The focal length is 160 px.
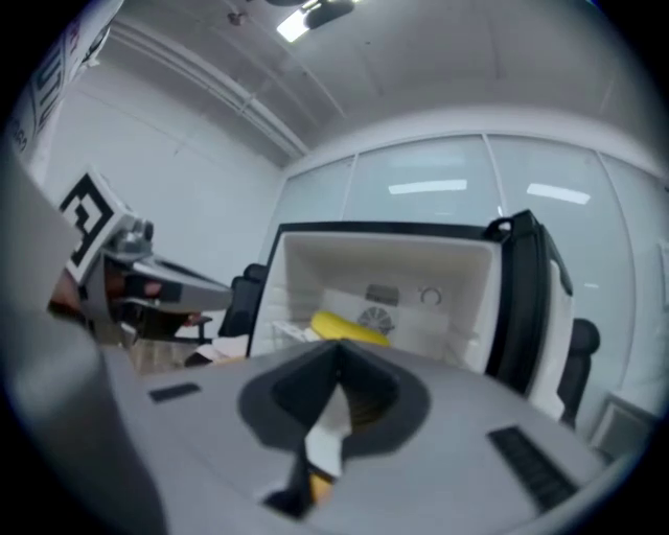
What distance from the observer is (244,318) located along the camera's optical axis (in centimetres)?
112.5

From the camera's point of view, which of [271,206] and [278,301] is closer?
[278,301]

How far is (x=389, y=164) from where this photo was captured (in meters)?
1.051

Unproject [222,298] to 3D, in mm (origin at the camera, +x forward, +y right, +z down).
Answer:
(131, -110, 34)

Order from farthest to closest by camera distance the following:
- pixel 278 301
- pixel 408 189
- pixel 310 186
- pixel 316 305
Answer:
pixel 310 186 > pixel 408 189 > pixel 316 305 > pixel 278 301

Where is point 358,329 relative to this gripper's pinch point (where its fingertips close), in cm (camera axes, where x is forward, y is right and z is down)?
(15.0, 4.4, 6.0)

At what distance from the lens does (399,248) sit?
227 mm

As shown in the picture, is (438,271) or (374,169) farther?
(374,169)

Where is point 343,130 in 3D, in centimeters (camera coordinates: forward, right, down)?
(152.7, 8.1, -157.2)

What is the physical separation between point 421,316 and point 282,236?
36.3 centimetres

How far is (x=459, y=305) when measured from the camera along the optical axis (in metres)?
0.240

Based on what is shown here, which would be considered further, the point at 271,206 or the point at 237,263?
the point at 271,206

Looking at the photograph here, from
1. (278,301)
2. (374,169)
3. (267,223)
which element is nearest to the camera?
(278,301)

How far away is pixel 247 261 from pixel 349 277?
1.589 metres

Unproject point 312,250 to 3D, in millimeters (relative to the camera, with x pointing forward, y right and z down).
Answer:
(362, -57, -31)

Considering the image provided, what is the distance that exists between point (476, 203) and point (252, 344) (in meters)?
1.123

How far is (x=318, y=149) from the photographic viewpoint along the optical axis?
1.670 metres

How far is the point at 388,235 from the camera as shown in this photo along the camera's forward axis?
0.690ft

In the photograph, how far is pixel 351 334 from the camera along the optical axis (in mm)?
246

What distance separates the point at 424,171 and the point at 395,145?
16.29 inches

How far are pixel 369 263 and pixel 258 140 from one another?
2411 millimetres

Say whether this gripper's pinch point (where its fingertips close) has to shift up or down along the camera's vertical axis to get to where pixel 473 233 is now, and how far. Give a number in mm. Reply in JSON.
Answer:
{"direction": "up", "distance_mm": 90}

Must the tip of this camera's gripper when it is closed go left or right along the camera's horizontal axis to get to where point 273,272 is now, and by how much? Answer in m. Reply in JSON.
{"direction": "left", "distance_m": 0.125}

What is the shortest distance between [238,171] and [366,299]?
2046mm

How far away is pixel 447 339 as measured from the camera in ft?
0.892

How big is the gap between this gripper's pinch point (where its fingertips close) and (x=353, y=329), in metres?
0.165

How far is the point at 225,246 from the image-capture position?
4.804ft
